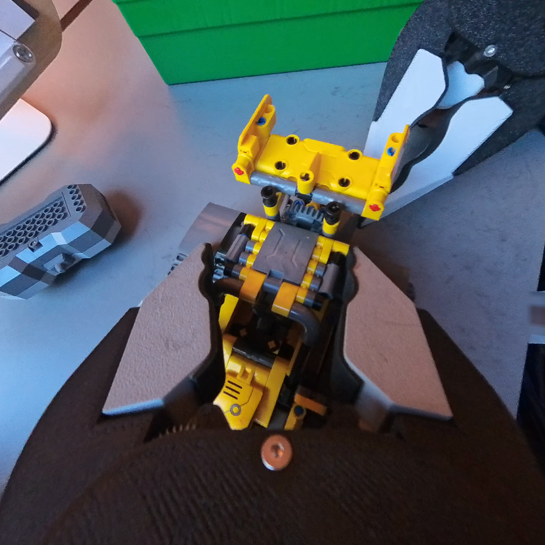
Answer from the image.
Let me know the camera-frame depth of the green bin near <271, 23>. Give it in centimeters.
Along the camera's viewing axis, the green bin near <271, 23> is 23.5 centimeters out.
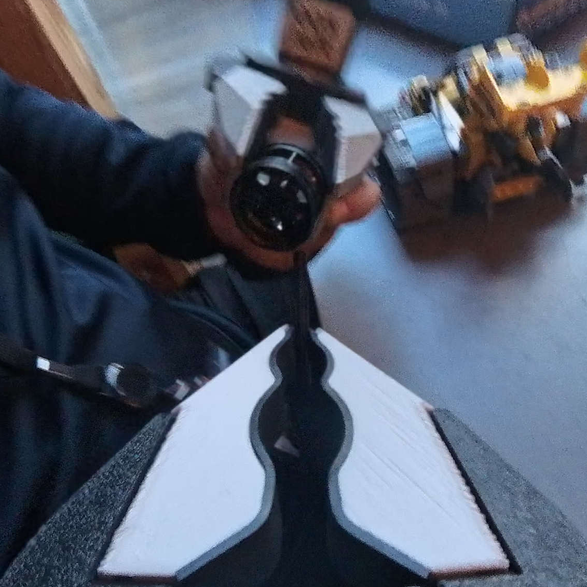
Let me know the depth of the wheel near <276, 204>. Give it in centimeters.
Along the camera's viewing axis, the wheel near <276, 204> is 14.6 centimeters out.
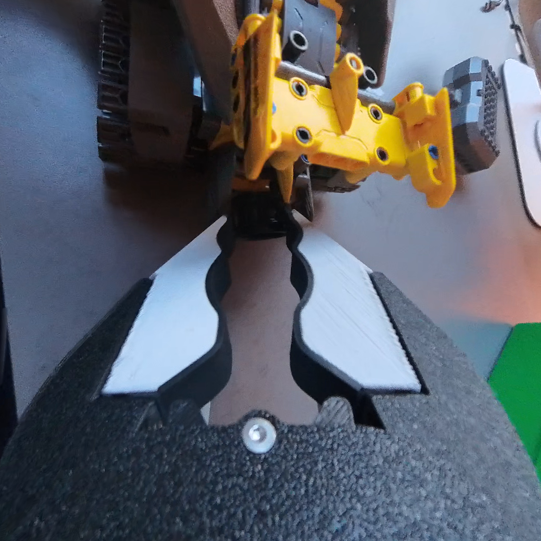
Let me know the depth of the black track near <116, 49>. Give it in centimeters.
Along the camera's viewing axis, the black track near <116, 49> is 11.6 centimeters out.
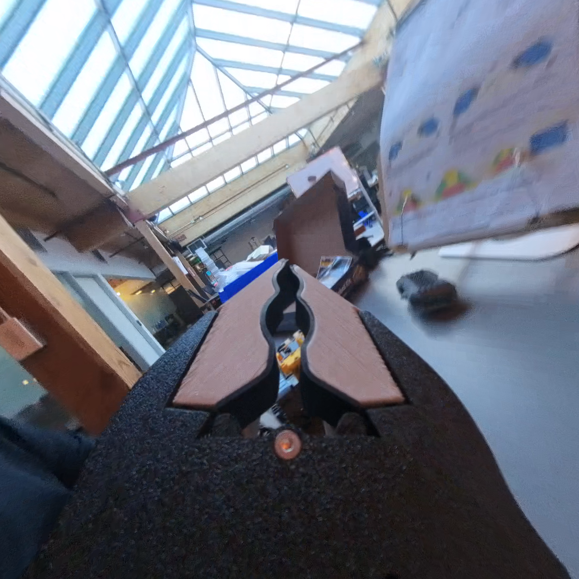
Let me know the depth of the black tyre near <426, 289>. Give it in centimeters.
Along the camera's viewing axis, the black tyre near <426, 289> is 35.0 centimeters out.
